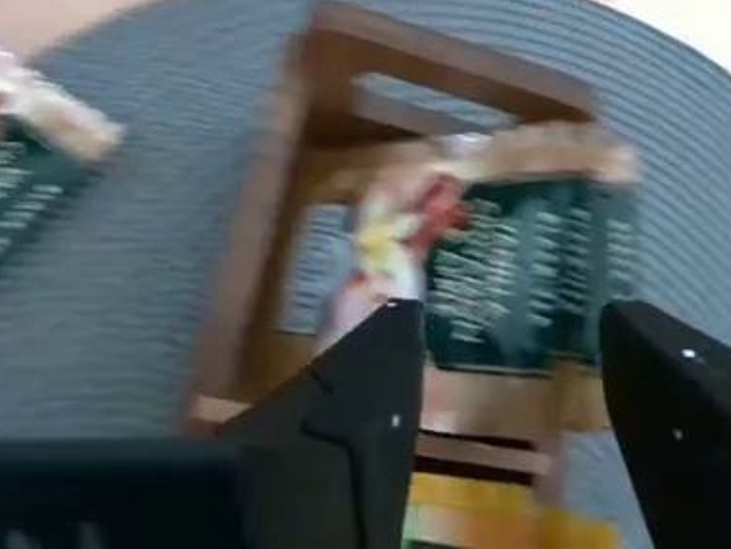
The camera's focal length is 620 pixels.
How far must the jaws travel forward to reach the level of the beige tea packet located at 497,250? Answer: around 0.025 m
